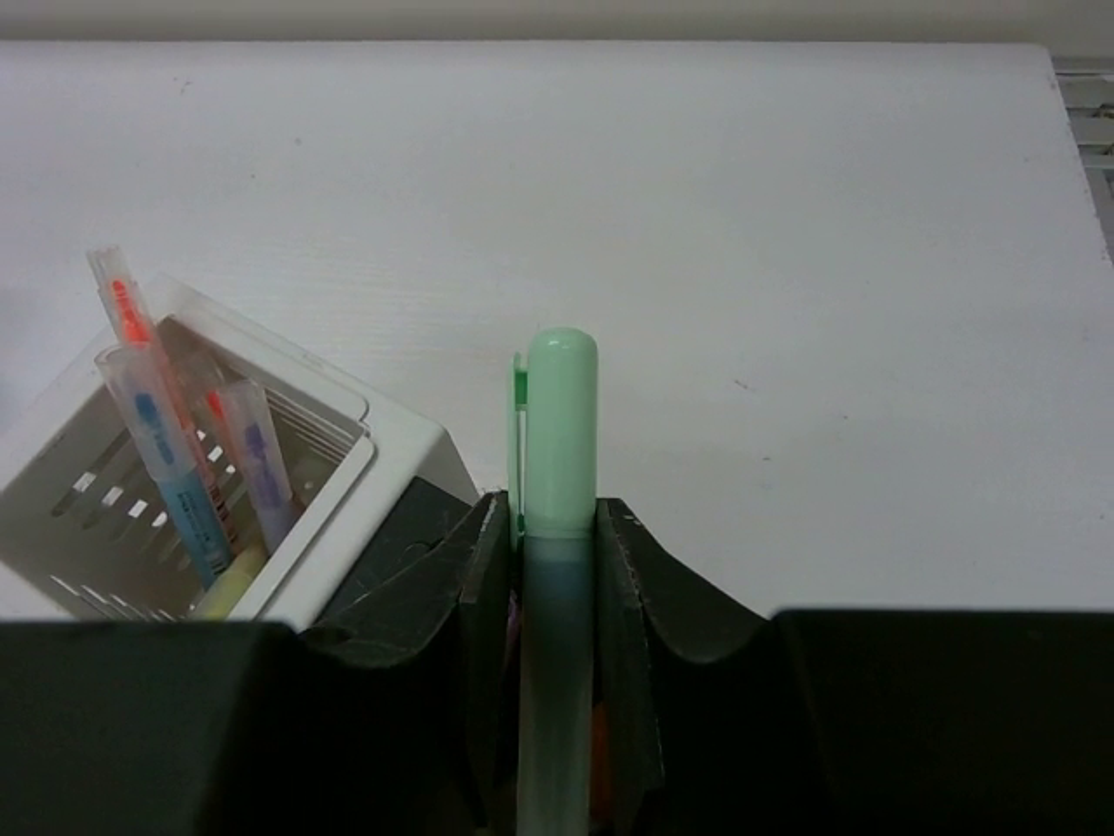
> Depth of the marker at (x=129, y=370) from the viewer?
7.0 inches
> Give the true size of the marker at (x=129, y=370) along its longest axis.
2.9 inches
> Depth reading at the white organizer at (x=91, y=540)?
8.0 inches
